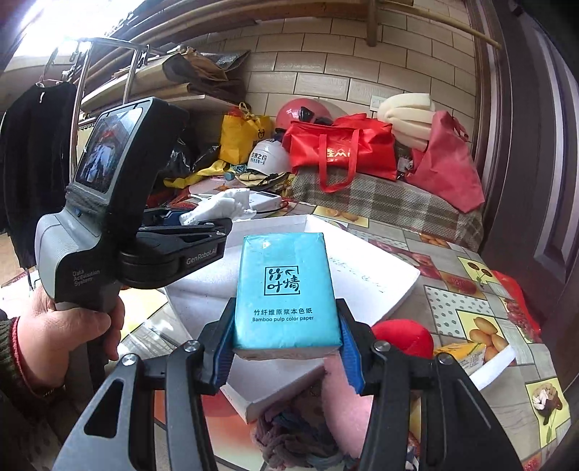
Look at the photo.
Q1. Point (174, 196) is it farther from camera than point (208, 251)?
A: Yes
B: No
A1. A: Yes

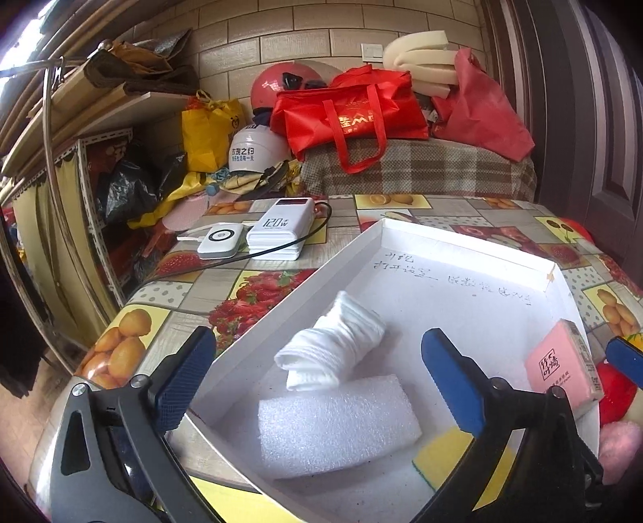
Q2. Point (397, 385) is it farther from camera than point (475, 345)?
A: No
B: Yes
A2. A: No

